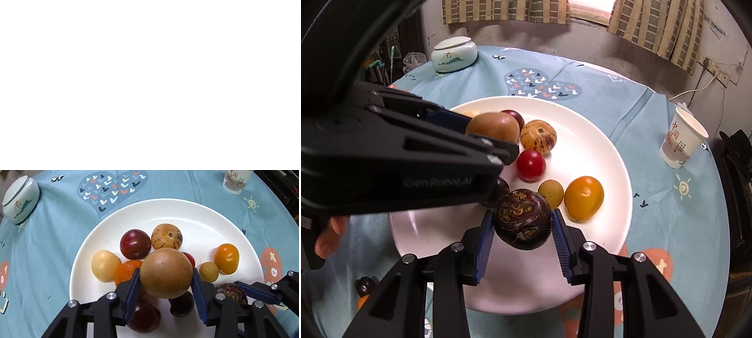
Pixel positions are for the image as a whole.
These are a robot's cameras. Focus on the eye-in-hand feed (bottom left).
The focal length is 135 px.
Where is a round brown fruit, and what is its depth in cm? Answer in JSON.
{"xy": [166, 272], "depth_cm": 9.7}
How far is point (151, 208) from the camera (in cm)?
20.5
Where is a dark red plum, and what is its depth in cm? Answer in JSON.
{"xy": [135, 243], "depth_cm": 15.6}
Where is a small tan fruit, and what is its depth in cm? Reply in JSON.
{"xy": [208, 272], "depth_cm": 15.9}
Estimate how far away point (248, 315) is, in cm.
6.0
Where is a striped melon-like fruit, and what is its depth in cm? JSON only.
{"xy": [166, 236], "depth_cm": 16.6}
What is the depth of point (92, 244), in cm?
16.0
